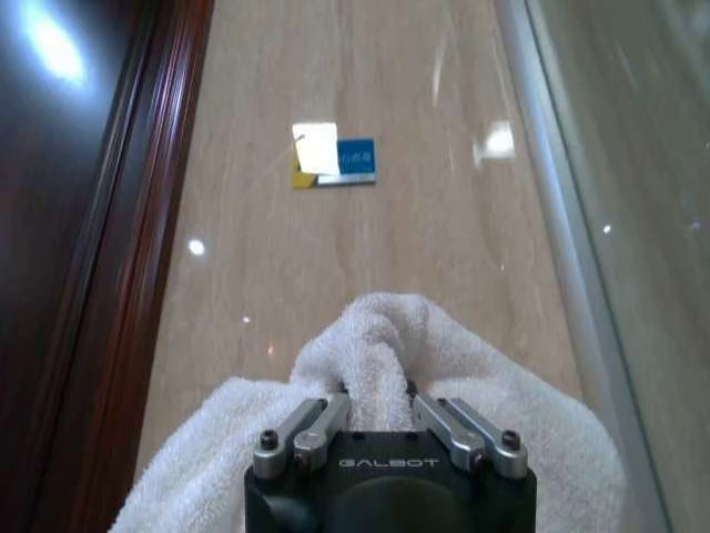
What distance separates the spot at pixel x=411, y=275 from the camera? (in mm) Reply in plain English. The depth is 353 millimetres.
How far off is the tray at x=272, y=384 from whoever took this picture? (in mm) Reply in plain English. The camera can't see the tray from here.
